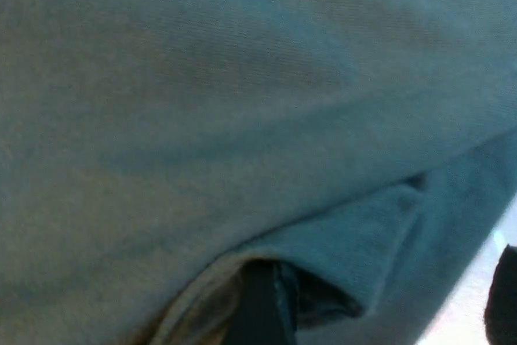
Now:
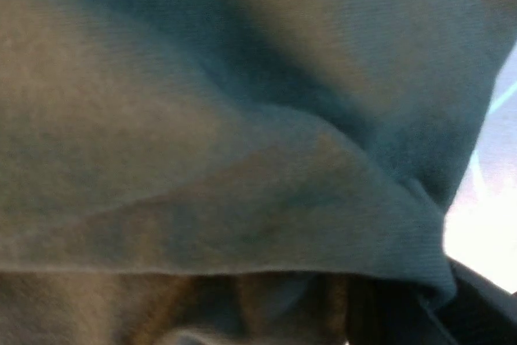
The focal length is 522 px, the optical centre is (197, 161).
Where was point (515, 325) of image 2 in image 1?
on the gripper
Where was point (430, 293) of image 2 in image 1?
on the gripper
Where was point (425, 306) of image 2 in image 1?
on the gripper
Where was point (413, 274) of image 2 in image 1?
on the gripper
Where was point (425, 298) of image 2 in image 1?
on the gripper
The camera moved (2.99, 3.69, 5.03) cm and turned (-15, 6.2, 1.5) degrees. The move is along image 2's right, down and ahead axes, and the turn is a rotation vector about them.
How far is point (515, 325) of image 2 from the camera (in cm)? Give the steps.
Match in image 1: it moves with the camera, so can't triangulate
Estimated depth ≈ 8.4 cm
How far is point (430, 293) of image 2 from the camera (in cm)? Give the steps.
Match in image 1: it moves with the camera, so can't triangulate
Estimated depth ≈ 9.9 cm
